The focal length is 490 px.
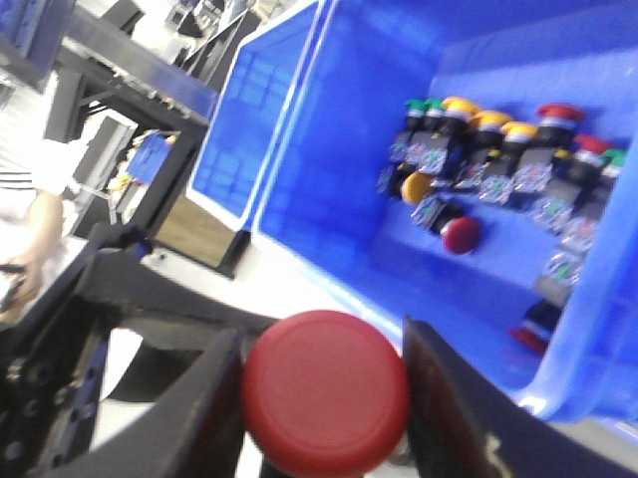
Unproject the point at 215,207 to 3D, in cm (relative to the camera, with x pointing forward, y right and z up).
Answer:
(75.5, -15.4, 3.1)

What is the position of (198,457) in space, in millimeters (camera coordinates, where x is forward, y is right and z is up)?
(72, -17, -33)

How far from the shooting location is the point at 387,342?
0.12 metres

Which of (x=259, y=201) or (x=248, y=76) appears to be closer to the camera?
(x=259, y=201)

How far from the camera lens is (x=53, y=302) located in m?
0.18

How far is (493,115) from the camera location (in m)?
0.48

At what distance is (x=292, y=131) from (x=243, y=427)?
0.49 metres

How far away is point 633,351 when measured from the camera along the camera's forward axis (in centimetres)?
22.0

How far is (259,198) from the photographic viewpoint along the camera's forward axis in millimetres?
618

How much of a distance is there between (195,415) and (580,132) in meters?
0.44

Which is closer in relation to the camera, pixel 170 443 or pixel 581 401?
pixel 170 443

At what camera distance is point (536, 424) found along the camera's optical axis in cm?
7.3

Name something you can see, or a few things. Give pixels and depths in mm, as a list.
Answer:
- red button (325, 389): 110 mm
- blue crate (329, 178): 598 mm

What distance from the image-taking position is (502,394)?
0.08 m

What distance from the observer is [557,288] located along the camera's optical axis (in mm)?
362

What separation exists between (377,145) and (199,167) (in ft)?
1.55

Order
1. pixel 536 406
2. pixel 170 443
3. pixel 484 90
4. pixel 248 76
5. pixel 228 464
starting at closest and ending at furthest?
pixel 170 443 < pixel 228 464 < pixel 536 406 < pixel 484 90 < pixel 248 76

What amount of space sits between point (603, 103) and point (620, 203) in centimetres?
25.2
